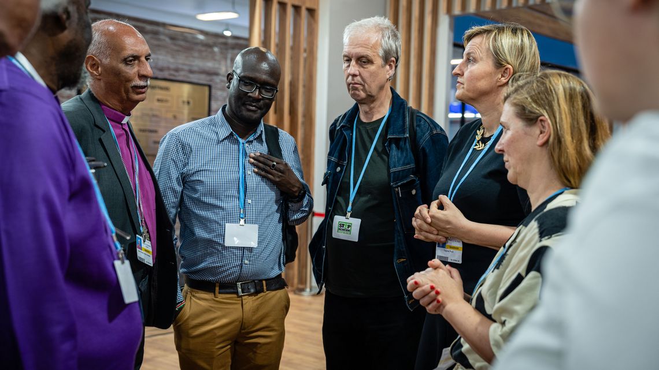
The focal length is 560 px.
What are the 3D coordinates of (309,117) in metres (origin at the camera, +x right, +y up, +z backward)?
(-0.22, 0.75, -6.27)

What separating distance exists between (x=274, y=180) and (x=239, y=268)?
45cm

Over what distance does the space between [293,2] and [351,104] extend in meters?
1.27

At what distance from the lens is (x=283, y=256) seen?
9.34ft

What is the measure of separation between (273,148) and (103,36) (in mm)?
936

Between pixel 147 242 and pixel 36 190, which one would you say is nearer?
pixel 36 190

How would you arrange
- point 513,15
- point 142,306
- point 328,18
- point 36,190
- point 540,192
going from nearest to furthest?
point 36,190 < point 540,192 < point 142,306 < point 328,18 < point 513,15

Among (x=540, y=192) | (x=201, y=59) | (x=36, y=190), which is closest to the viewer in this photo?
(x=36, y=190)

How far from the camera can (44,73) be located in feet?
4.33

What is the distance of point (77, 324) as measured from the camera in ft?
3.98

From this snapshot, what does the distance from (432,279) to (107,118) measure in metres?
1.45

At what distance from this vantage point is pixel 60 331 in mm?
1100

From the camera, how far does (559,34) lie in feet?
30.3

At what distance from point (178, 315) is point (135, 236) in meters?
0.65

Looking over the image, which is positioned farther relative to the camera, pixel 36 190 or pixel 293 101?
pixel 293 101

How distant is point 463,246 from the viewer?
221 cm

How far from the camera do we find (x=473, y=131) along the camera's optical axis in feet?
7.89

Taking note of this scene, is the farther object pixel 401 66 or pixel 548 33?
pixel 548 33

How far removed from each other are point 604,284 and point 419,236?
1.83 meters

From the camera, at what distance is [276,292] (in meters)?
2.75

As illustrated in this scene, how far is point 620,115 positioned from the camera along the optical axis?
568mm

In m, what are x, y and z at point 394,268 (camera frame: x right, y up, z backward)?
(0.30, -0.39, -2.59)

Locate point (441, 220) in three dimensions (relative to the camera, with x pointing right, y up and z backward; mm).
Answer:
(431, -138, -2172)
